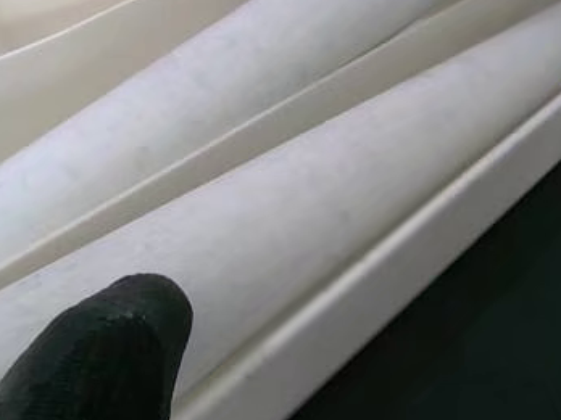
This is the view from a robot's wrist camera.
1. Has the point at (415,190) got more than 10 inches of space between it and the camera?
Nope
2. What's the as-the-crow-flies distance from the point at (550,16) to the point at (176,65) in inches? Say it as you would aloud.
Five inches
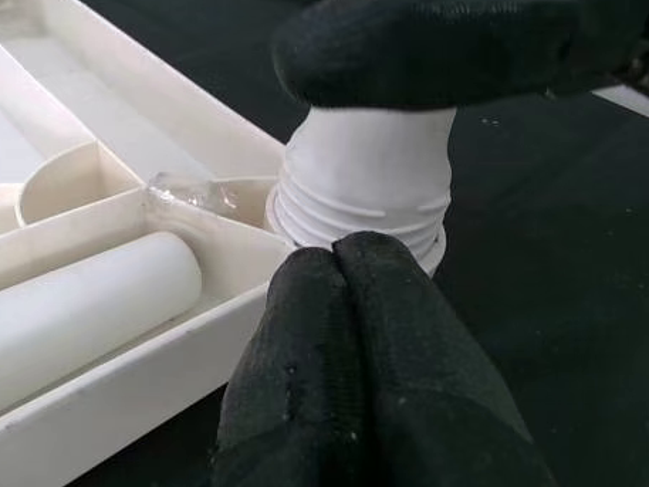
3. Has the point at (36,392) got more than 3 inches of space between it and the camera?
Yep
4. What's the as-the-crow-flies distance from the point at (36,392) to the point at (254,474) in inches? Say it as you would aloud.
Five inches
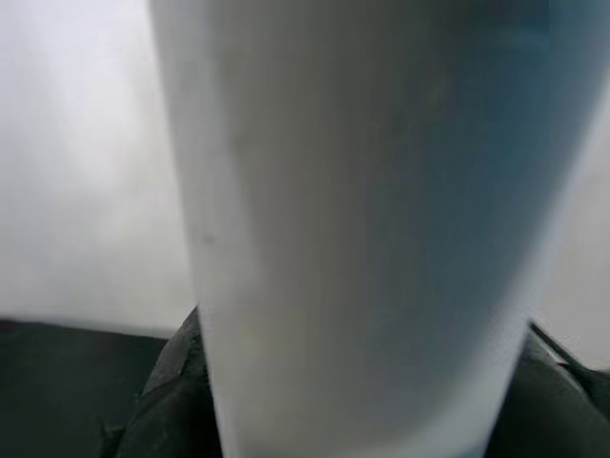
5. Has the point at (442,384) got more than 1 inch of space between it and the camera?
Yep
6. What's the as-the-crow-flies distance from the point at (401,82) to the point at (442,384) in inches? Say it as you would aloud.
Two inches
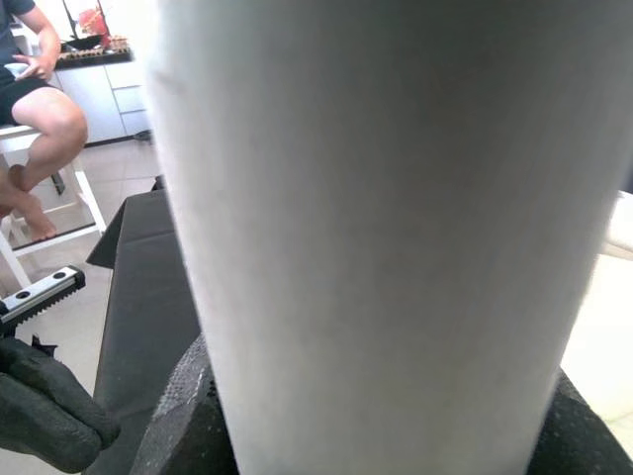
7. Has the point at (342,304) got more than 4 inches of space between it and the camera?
Nope
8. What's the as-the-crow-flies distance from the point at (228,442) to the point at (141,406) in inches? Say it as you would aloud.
Eleven inches
